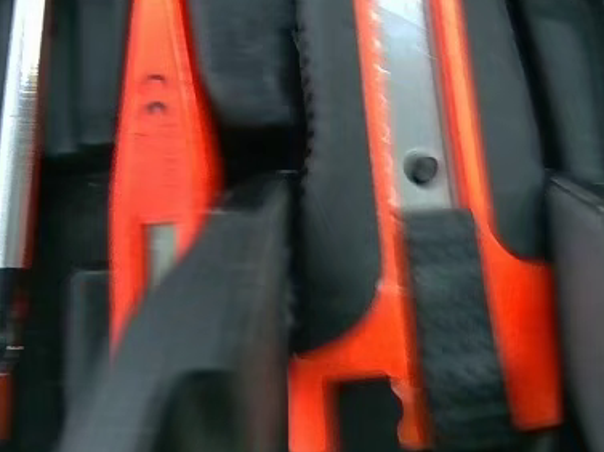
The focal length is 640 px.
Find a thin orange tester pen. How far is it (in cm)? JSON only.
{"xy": [156, 124], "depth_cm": 10.2}
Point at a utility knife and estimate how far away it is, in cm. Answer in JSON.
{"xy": [406, 124], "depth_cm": 10.1}
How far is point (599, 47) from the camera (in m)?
0.104
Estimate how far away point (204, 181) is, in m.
0.100
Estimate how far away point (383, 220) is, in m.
0.097
